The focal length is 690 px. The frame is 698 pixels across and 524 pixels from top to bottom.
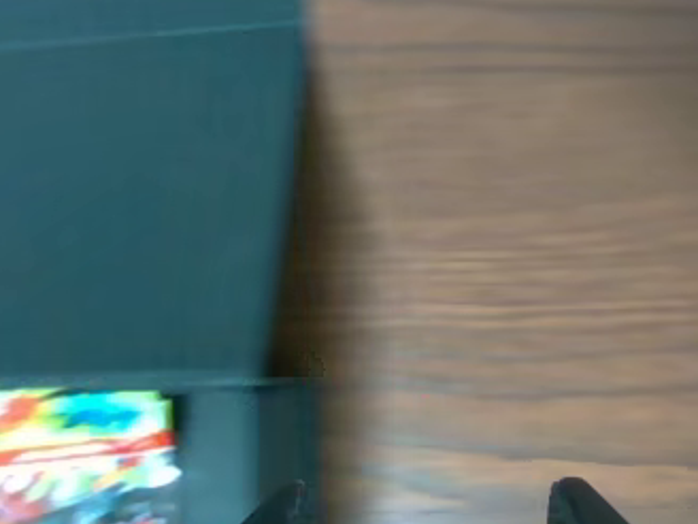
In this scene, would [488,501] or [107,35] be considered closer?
[488,501]

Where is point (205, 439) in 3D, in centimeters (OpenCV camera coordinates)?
(-6.4, 8.1, 31.9)

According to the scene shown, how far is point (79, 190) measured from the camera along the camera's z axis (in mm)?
297

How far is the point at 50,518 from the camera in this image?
307mm

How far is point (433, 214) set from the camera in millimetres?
314

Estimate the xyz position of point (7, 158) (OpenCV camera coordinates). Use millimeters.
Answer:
(-146, -44, 316)

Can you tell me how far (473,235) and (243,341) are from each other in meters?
0.12

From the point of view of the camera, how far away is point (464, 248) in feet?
1.01

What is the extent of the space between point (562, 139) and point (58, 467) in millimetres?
264

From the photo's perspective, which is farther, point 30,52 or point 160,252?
point 30,52

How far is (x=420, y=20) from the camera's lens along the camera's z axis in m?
0.33

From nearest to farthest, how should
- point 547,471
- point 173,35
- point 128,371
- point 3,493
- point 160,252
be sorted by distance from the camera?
point 128,371
point 160,252
point 547,471
point 3,493
point 173,35

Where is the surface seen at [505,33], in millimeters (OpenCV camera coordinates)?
(73, -106, 317)

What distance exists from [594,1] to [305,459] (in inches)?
9.71

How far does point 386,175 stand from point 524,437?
0.437 feet

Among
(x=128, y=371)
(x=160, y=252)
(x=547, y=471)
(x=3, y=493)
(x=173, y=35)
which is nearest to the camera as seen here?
(x=128, y=371)

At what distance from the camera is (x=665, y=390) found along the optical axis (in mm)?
285

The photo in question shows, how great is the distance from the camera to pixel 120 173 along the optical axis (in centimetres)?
29.8

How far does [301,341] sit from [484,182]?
11.1 centimetres

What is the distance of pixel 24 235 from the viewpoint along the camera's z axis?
28.9 cm

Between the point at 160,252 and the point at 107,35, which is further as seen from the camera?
the point at 107,35

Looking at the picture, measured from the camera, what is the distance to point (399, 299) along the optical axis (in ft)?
1.02

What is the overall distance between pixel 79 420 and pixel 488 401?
0.18 m
